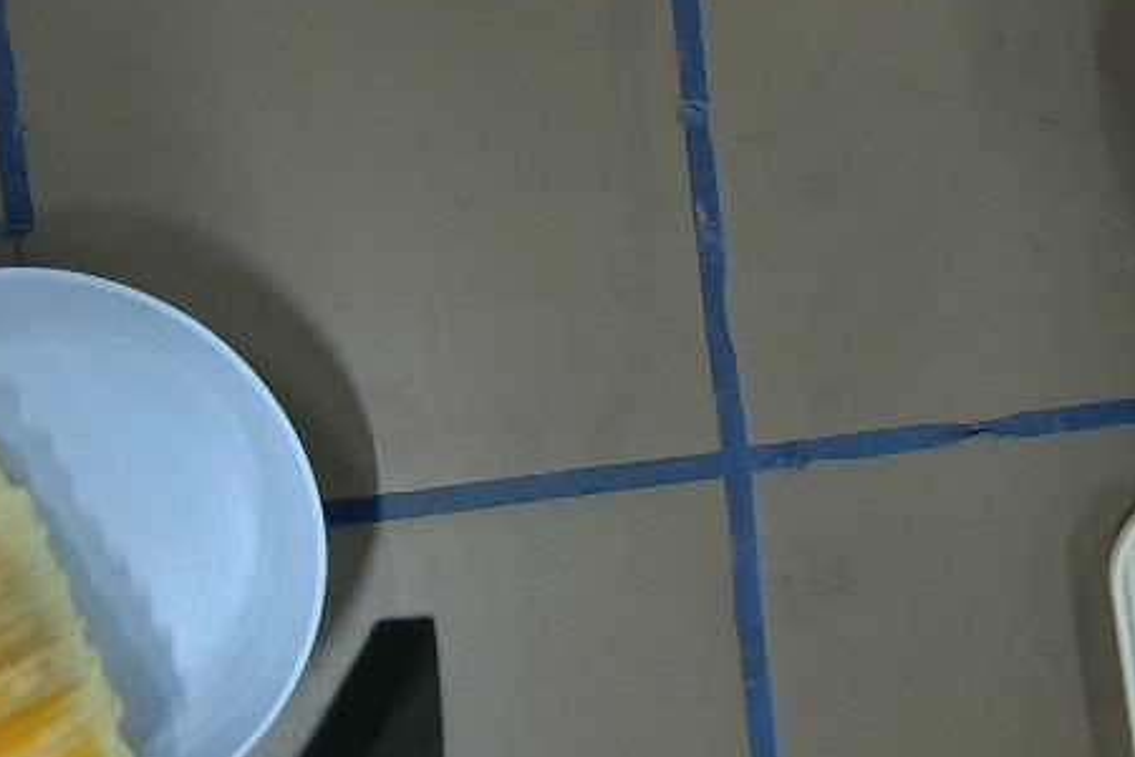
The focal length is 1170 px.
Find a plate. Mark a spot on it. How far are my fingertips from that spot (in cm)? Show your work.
Where the fingertips would meet: pixel (787, 634), depth ≈ 16.0 cm
Plate: pixel (160, 463), depth ≈ 42.5 cm
Ahead = object depth − fingertip depth = 42.5 − 16.0 = 26.5 cm
Right of the fingertips ≈ -20.8 cm
Down from the fingertips ≈ 3.3 cm
Total distance = √(ahead² + right² + down²) = √(26.5² + (-20.8)² + 3.3²) = 33.8 cm
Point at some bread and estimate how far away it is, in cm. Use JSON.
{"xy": [3, 705], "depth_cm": 37.8}
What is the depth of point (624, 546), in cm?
43.9
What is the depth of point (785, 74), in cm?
43.3
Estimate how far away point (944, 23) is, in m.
0.436
